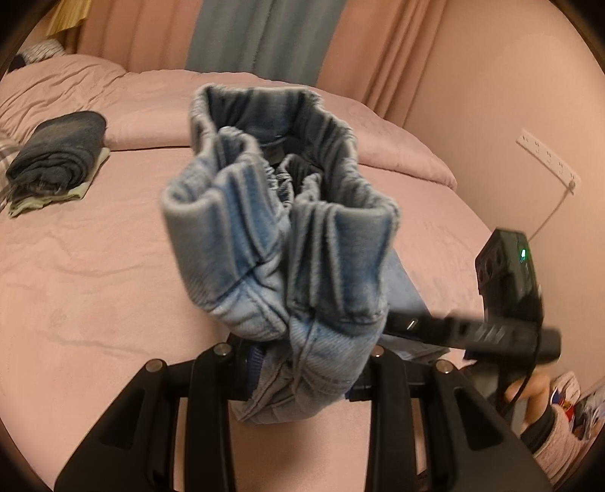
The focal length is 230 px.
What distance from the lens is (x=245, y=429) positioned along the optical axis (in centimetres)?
14.1

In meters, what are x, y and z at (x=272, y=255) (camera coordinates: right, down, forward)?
(-0.009, 0.002, 0.066)

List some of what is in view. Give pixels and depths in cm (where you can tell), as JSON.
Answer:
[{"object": "bed", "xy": [94, 284]}, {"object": "wall", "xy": [511, 95]}, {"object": "bunched elastic waistband", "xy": [279, 235]}, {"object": "socket strip", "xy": [548, 159]}, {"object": "rolled pink duvet", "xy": [391, 145], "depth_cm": 63.2}]

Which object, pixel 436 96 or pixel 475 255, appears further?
pixel 436 96

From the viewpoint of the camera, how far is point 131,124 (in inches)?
14.10

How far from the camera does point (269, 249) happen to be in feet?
0.211

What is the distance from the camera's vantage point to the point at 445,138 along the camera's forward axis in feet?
3.492

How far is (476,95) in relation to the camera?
2.612 feet

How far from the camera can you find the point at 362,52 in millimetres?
988

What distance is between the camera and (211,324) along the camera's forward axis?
0.664 ft

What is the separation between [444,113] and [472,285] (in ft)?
3.947

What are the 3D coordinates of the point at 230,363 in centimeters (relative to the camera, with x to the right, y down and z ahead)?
(-2.5, 4.1, 7.1)

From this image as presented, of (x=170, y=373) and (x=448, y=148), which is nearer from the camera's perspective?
(x=170, y=373)

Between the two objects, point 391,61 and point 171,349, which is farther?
point 391,61

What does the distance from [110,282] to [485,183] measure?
1364 millimetres

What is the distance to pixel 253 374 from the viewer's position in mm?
70

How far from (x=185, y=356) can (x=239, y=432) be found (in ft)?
0.267

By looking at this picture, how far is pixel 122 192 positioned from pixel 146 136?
17.8cm
